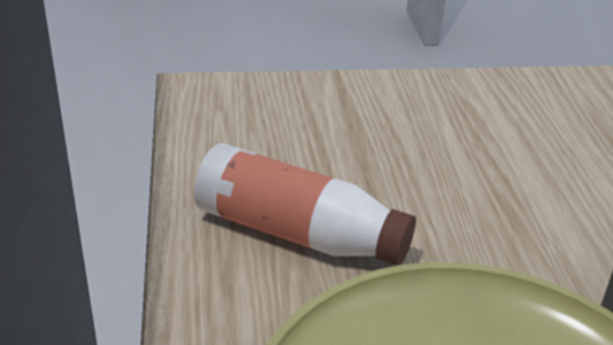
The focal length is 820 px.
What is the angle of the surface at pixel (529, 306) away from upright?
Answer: 61°
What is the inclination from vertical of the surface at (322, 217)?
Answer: 34°
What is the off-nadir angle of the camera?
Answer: 54°
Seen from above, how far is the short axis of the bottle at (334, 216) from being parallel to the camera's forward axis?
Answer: 26°
